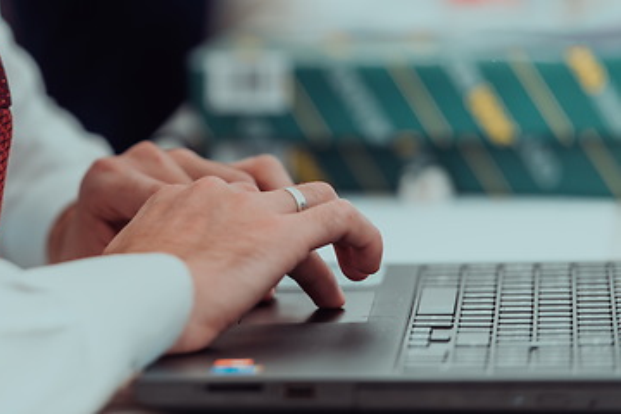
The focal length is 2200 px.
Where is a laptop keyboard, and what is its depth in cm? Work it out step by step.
Pixel: (514, 318)
Endpoints: (409, 325), (618, 314)
Size in the image = √((618 - 409)² + (325 - 314)²) = 209 px
Real size ≈ 14.5 cm
Depth = focal length × real size / size in the image = 2200 × 14.5 / 209 = 152.6 cm
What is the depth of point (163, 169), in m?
1.808
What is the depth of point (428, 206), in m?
2.494
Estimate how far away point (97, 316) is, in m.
1.408
